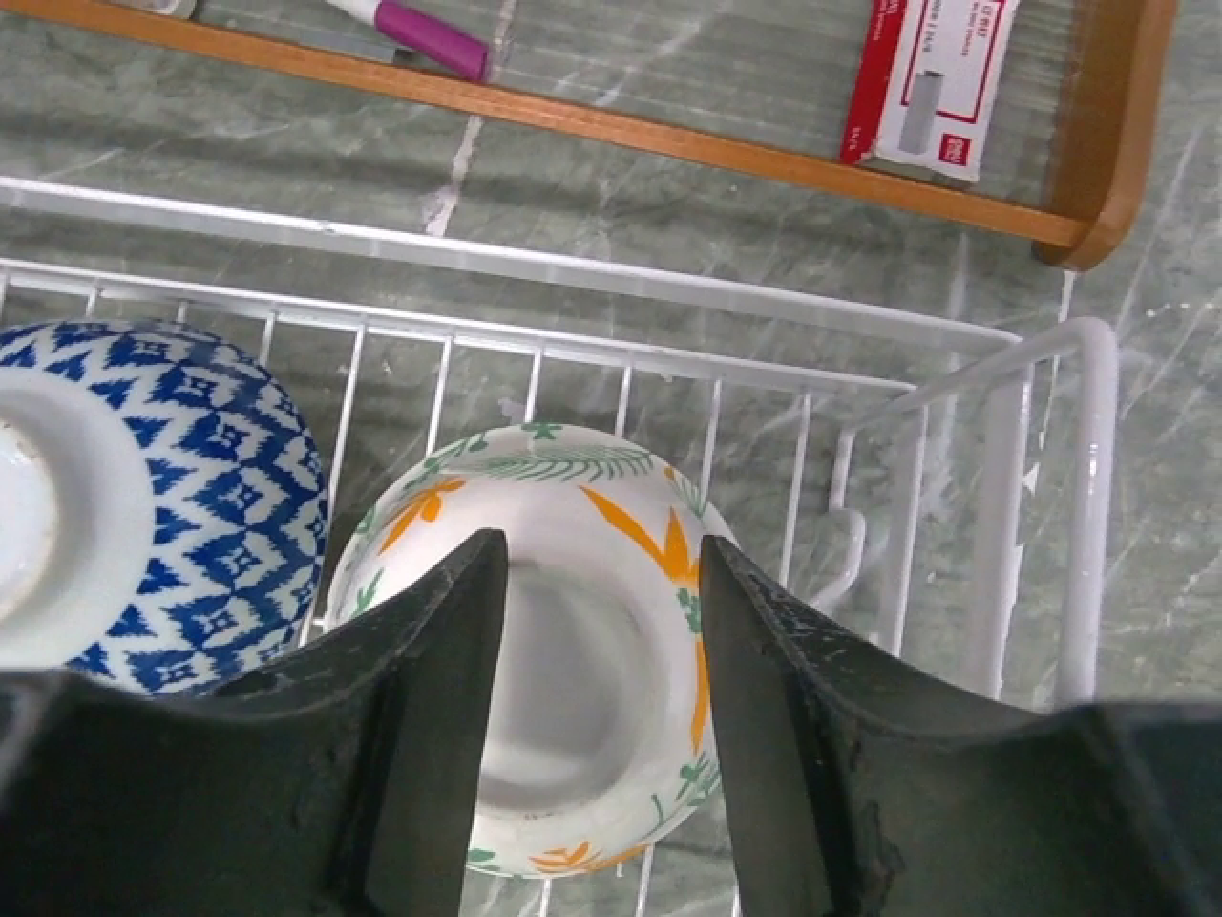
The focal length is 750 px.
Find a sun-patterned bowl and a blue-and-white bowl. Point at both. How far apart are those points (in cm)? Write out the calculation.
Sun-patterned bowl: at (600, 759), depth ≈ 15.8 cm
Blue-and-white bowl: at (163, 486), depth ≈ 16.2 cm
Offset across the image ≈ 11.2 cm
Depth offset = 16.2 - 15.8 = 0.4 cm
Distance = √(offset across the image² + depth offset²) = √(11.2² + 0.4²) = 11.2 cm
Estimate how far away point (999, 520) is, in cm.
15.0
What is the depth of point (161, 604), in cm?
16.0
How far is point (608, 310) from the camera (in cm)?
26.3
